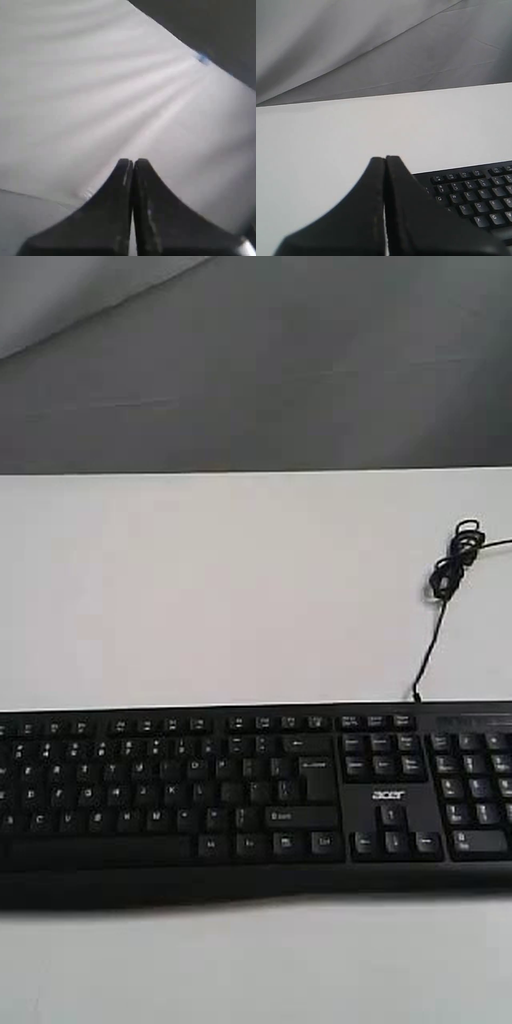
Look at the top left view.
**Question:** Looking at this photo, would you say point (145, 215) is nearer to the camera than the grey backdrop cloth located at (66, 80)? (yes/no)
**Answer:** yes

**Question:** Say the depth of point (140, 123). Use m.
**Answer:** about 0.566 m

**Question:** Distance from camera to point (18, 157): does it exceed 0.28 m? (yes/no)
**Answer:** yes

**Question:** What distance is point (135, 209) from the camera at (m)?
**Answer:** about 0.102 m

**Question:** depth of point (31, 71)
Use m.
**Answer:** about 0.500 m

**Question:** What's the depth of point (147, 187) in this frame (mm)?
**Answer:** about 89 mm

